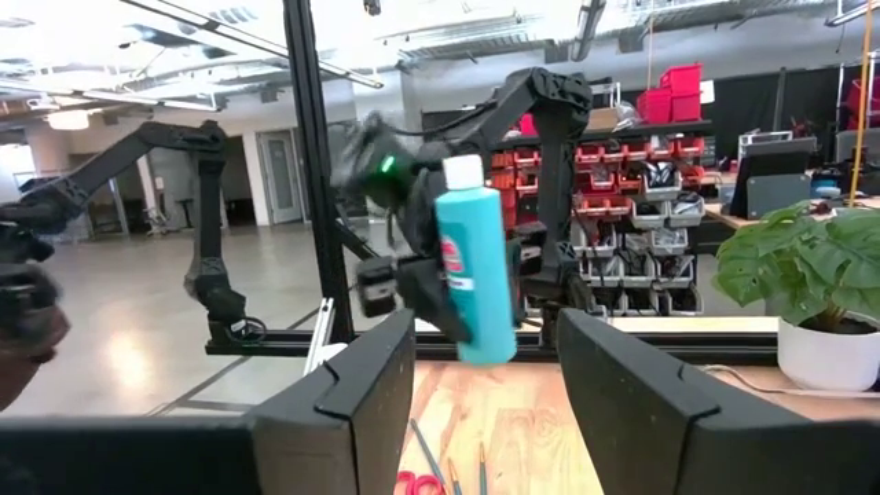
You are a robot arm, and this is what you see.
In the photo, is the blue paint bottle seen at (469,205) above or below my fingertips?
above

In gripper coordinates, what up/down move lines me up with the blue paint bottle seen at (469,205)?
3.2 cm down

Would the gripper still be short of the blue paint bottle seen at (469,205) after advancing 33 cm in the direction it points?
nope

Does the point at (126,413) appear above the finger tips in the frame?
nope

